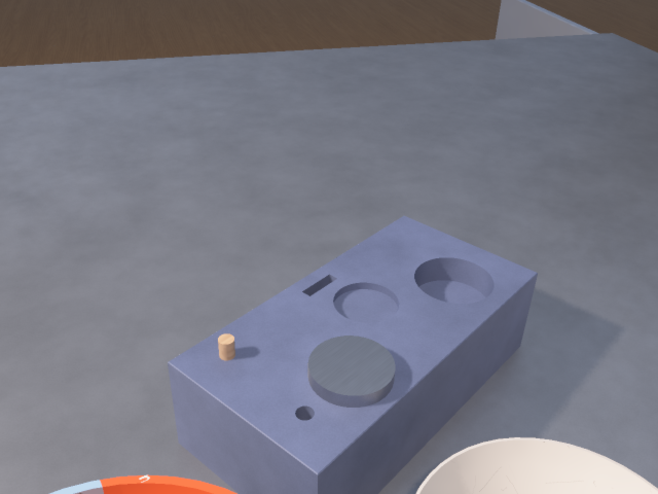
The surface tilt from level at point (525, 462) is 56 deg.
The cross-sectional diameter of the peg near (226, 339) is 0.9 centimetres.
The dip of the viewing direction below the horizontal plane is 33 deg.
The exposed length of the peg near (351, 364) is 0.8 centimetres.
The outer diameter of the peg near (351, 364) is 4.6 centimetres.
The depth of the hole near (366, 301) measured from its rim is 0.5 centimetres.
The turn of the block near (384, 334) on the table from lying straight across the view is 49 deg.
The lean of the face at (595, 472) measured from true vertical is 33 deg.
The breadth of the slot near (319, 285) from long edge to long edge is 0.7 centimetres.
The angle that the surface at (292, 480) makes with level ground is 90 deg.
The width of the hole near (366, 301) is 4.0 centimetres.
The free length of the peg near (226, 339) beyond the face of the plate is 1.1 centimetres.
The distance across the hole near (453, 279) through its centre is 5.1 centimetres.
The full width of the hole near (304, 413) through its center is 1.0 centimetres.
